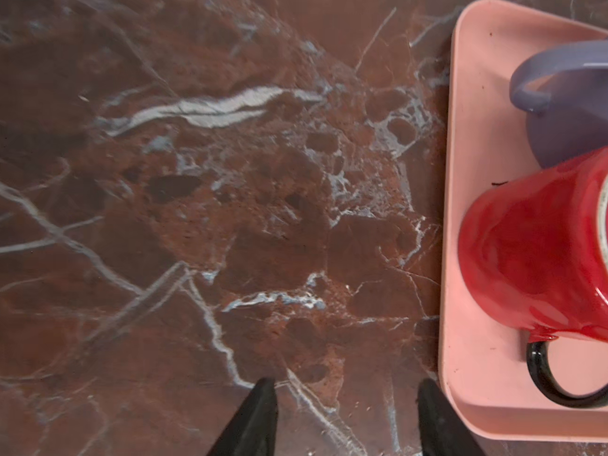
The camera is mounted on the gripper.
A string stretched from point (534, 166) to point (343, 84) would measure 14.8 centimetres.
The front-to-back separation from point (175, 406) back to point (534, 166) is 2.9 centimetres.
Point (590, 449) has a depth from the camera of 17.8 centimetres.
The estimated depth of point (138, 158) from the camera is 19.3 centimetres.
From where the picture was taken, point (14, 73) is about 19.7 centimetres away.
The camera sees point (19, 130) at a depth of 19.2 centimetres.
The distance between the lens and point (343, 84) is 20.5 centimetres.
